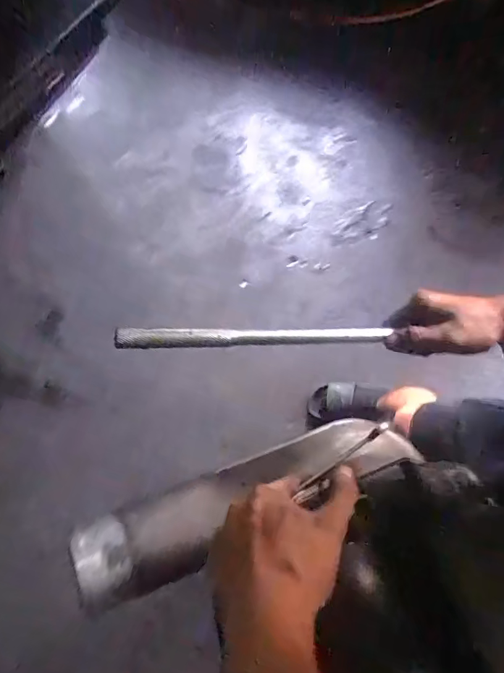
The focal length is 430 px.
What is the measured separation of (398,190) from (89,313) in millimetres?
1257

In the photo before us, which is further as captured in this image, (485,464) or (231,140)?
(231,140)

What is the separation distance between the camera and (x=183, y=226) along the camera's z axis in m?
1.72

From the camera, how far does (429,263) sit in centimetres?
163.6

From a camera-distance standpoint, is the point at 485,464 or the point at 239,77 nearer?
the point at 485,464

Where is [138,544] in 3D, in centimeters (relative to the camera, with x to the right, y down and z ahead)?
(-11.4, 20.8, 42.8)

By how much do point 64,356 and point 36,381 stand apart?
121 mm

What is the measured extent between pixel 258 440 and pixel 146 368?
0.49 metres

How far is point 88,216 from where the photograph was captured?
1.58 m

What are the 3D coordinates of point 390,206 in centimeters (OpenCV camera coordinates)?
(52.2, -48.9, 160.8)

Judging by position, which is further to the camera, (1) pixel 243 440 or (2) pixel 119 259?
(2) pixel 119 259

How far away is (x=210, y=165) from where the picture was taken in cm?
169.1

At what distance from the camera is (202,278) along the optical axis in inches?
60.79

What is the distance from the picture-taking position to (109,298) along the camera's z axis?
158.3 centimetres

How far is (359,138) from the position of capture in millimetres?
1714

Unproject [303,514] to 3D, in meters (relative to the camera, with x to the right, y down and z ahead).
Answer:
(0.035, 0.120, 0.289)

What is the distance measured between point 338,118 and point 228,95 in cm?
47.4

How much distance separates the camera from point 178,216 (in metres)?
1.71

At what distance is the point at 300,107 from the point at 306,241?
2.091 ft

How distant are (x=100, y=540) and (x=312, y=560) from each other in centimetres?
25.6

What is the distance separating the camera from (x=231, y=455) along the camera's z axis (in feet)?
4.22

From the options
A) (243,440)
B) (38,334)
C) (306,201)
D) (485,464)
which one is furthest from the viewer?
(306,201)

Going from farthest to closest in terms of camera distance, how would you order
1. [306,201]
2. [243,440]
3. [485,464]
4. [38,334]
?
[306,201], [38,334], [243,440], [485,464]
